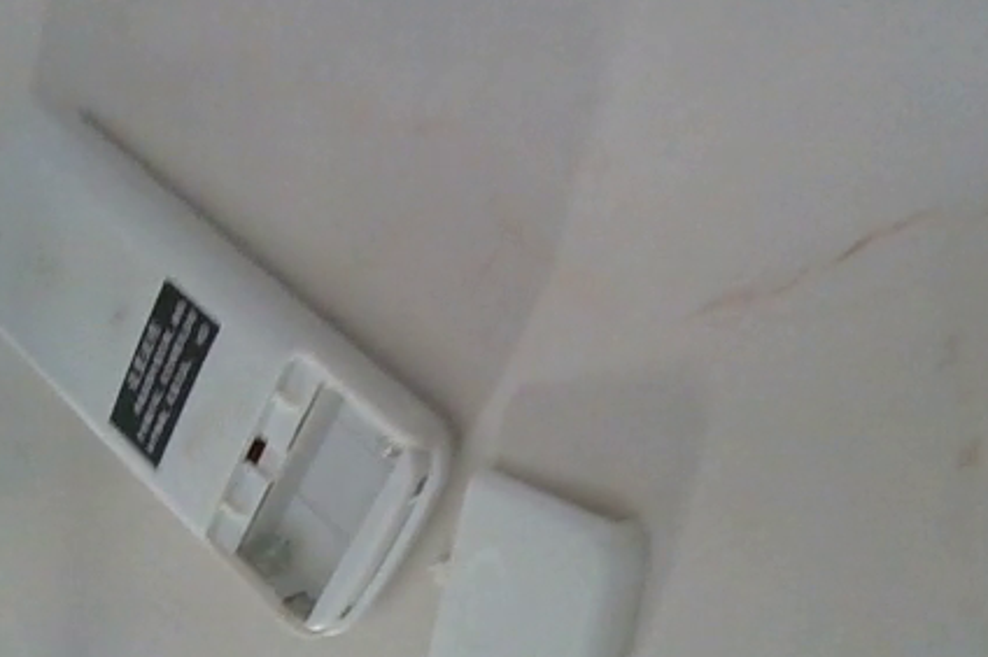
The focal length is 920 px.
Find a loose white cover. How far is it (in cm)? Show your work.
Position in the image: (534, 609)
Opposite edges: (443, 586), (627, 653)
Apparent size = √((627 − 443)² + (653 − 586)²) = 196 px
Real size ≈ 3.6 cm
Depth = focal length × real size ÷ apparent size = 920 × 3.6 ÷ 196 = 16.9 cm
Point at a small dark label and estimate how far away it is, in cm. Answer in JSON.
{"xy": [161, 369], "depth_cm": 18.6}
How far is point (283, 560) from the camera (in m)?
0.186
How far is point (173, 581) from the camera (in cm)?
22.0
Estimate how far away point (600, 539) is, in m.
0.157
